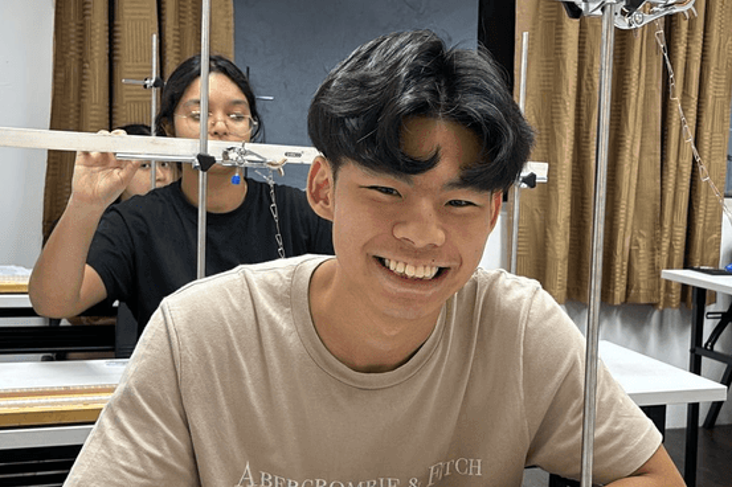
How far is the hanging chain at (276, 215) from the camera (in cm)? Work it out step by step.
Edges: (269, 173), (281, 258)
Physical size ≈ 21.2 cm
Apparent size = sqrt((281 - 269)^2 + (258 - 173)^2) = 86 px
Focal length ≈ 1050 px
Distance = focal length * physical size / apparent size = 1050 * 21.2 / 86 = 258.8 cm
